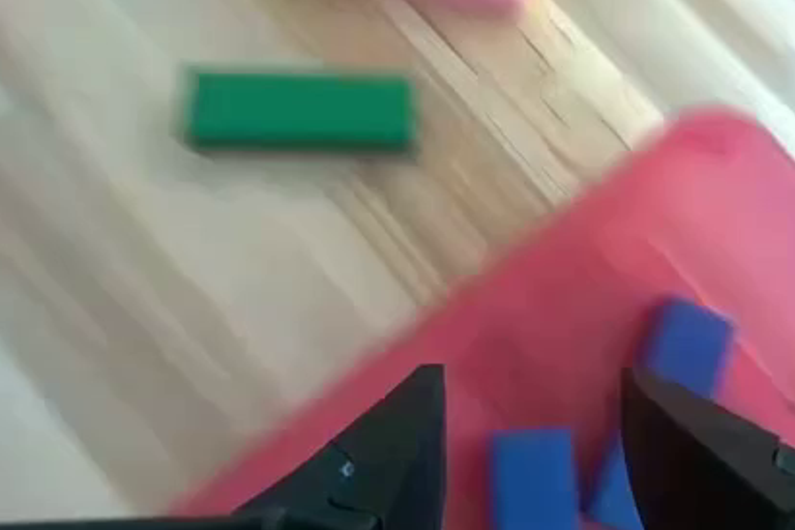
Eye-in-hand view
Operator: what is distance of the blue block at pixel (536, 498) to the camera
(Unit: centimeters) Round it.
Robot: about 18 cm
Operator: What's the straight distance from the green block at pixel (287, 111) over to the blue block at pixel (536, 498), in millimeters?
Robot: about 142 mm
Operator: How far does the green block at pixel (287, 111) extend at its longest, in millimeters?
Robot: about 71 mm
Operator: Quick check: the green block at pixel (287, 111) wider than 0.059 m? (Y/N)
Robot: N
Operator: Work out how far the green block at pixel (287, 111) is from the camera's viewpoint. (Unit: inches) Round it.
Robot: about 8 in
